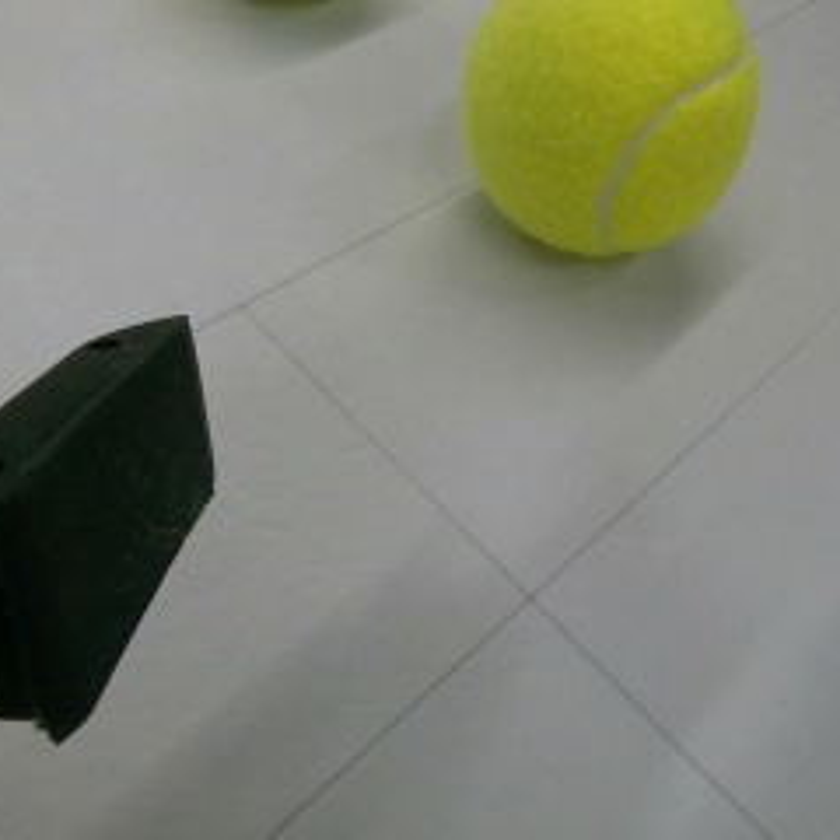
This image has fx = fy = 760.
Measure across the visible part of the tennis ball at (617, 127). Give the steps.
Actual size ≈ 6.1 cm
Endpoints: (463, 127), (750, 127)
Apparent size = 750 - 463 = 287 px
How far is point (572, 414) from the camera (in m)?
0.16
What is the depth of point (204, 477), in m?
0.10
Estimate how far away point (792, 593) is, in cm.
14.6
